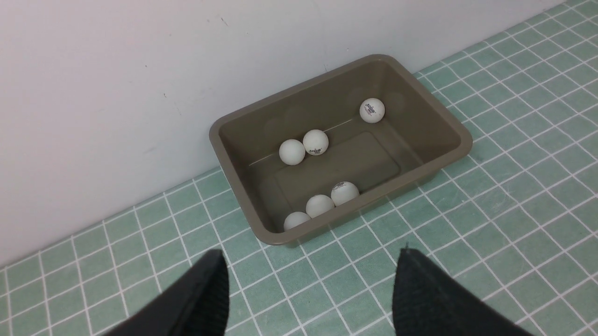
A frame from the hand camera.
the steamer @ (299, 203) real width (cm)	Not in frame
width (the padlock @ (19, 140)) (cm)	No padlock visible
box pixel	(420, 121)
